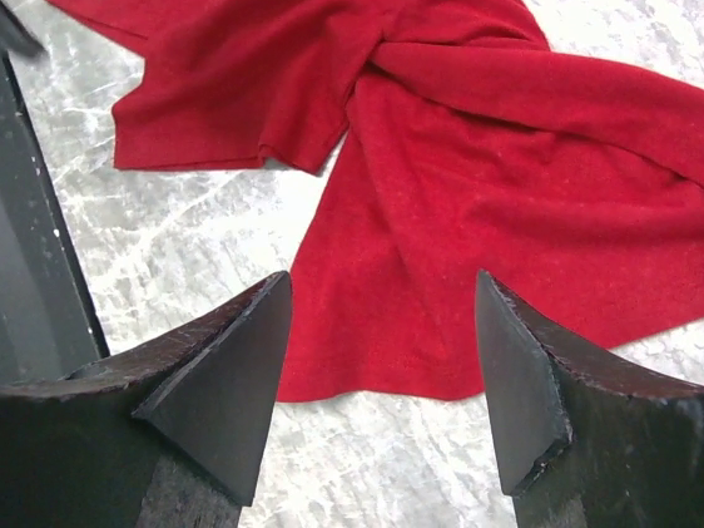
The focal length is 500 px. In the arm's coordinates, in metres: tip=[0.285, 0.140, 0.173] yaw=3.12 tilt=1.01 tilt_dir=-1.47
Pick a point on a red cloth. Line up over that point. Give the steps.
Red cloth: at (606, 186)
Going straight down, the gripper lands at: (434, 286)
Offset right in the picture ≈ 0.100 m
Offset up in the picture ≈ 0.059 m
Picture right, in the arm's axes = (cos(yaw), sin(yaw)) = (cos(3.12), sin(3.12)) = (-1.000, 0.022)
Picture up, in the arm's axes = (-sin(yaw), cos(yaw)) = (-0.022, -1.000)
Move = offset right · picture right + offset up · picture up = 0.100 · (-1.000, 0.022) + 0.059 · (-0.022, -1.000) = (-0.101, -0.057) m
Target = tip + move = (0.285, 0.140) + (-0.101, -0.057) = (0.184, 0.083) m
Distance to move = √((-0.101)² + (-0.057)²) = 0.116 m
Already lined up (within 0.02 m)? 0.116 ≥ 0.02, so no
